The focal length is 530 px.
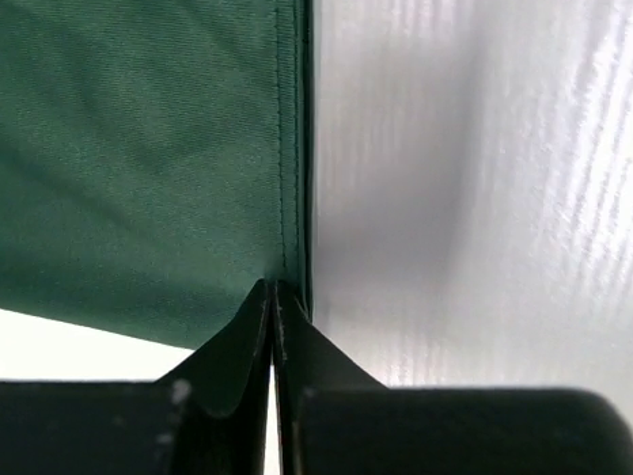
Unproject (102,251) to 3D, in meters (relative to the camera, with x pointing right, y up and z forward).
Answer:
(-0.069, -0.005, 0.166)

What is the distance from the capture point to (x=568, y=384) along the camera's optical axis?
141mm

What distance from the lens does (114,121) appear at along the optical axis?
0.144m

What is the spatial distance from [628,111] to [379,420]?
103 millimetres

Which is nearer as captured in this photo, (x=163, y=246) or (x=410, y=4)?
(x=410, y=4)

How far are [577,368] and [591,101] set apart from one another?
6.7 centimetres

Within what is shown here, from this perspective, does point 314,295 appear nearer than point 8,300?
Yes

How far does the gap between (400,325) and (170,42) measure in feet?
0.312

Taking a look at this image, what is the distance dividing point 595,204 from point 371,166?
0.049 metres

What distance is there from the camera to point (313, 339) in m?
0.100

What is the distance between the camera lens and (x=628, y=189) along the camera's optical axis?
115mm

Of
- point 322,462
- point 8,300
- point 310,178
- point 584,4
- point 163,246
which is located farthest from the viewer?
point 8,300

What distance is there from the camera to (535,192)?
121 mm

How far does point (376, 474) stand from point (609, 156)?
0.345 ft

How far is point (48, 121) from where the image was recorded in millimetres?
150

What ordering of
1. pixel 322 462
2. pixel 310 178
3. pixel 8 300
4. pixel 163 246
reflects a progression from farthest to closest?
pixel 8 300 > pixel 163 246 > pixel 310 178 > pixel 322 462

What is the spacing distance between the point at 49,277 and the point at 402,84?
135mm

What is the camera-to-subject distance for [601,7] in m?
0.102

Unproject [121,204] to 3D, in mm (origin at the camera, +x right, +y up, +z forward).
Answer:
(-59, 10, 156)

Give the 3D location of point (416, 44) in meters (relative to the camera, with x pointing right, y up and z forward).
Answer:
(0.021, 0.041, 0.114)

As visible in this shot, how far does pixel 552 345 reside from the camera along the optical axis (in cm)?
13.7

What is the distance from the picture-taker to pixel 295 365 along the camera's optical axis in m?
0.087

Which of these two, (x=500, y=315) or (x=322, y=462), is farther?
(x=500, y=315)
